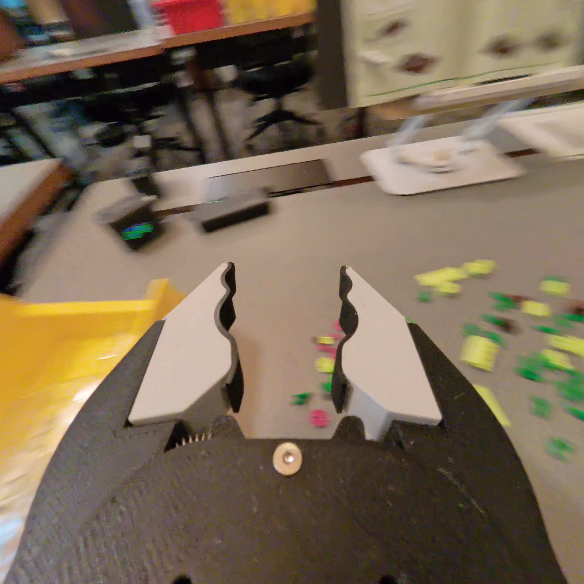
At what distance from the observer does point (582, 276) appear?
0.289 m

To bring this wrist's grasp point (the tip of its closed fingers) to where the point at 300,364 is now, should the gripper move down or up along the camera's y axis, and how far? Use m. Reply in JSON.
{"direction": "down", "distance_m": 0.092}

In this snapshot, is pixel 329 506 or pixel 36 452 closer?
pixel 329 506

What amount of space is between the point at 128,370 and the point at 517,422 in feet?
0.964

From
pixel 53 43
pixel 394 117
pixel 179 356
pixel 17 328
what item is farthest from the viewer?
pixel 53 43

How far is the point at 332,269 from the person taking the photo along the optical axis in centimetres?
33.8

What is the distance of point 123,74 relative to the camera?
1.283 meters

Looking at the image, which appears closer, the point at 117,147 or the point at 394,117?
the point at 394,117

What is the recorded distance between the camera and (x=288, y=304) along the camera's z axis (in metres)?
0.310

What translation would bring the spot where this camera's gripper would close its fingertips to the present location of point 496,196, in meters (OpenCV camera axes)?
(0.327, -0.139, 0.238)

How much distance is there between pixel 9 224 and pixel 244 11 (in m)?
1.422

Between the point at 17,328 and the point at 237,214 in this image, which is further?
the point at 237,214

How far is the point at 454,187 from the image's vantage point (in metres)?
0.414

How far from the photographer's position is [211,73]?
3096 millimetres

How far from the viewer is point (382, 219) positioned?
38.7cm

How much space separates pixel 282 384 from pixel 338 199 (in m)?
0.328

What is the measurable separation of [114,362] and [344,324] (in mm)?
288

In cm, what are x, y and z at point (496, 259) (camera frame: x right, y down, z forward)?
(26.5, -4.2, 31.7)

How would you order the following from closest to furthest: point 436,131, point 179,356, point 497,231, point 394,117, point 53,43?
1. point 179,356
2. point 394,117
3. point 497,231
4. point 436,131
5. point 53,43

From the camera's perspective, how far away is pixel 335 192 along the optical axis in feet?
1.456

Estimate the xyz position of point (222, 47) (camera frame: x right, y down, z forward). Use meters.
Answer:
(-0.353, -1.246, 1.250)

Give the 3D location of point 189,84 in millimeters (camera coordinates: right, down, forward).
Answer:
(-1322, -2665, 3146)

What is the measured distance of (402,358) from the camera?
7.7cm

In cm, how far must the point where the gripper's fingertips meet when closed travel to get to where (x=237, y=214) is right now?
29.3

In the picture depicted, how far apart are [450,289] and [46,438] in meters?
0.455

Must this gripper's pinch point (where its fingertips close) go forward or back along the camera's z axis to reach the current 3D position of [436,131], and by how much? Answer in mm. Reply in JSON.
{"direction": "forward", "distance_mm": 384}

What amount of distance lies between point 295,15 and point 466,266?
1467 mm
